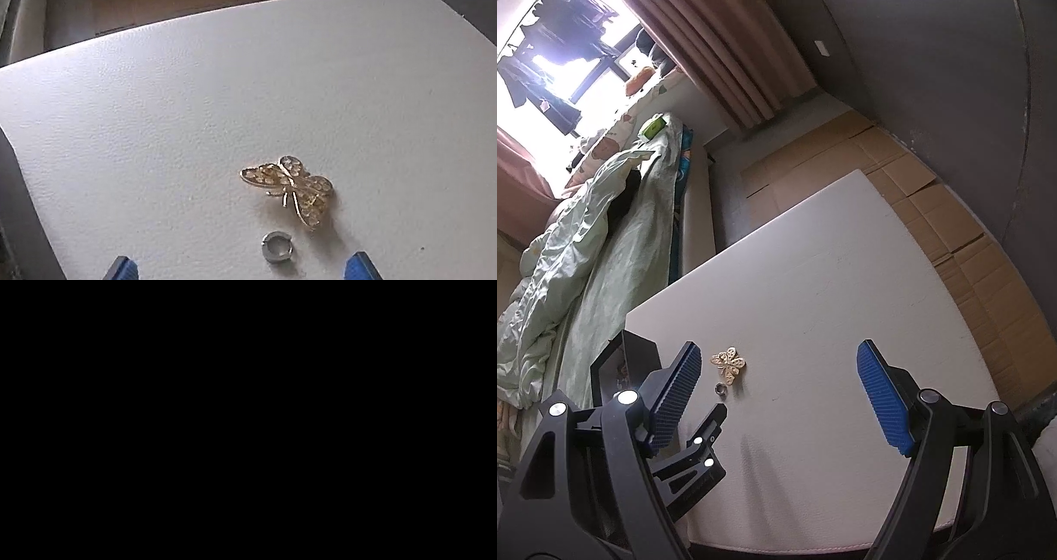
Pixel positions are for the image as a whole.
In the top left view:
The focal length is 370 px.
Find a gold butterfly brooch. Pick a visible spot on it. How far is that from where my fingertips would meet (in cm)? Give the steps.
Where the fingertips would meet: pixel (241, 257), depth ≈ 13.1 cm
Gold butterfly brooch: pixel (290, 190), depth ≈ 15.9 cm
Forward = object depth - fingertip depth = 15.9 - 13.1 = 2.8 cm
Right of the fingertips ≈ 2.1 cm
Down from the fingertips ≈ -2.2 cm
Distance = √(forward² + right² + down²) = √(2.8² + 2.1² + (-2.2)²) = 4.1 cm
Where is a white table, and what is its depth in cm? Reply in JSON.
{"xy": [303, 87], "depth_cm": 20.5}
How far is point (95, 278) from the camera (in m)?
0.136
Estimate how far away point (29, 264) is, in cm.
8.5
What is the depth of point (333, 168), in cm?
17.2
